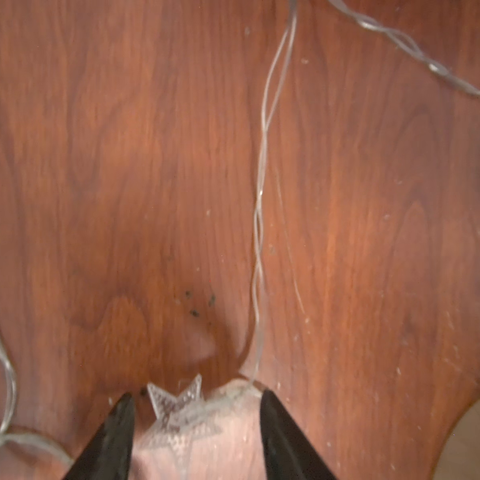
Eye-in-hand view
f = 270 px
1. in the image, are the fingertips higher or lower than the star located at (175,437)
Higher
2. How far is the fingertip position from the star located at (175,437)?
Approx. 23 millimetres
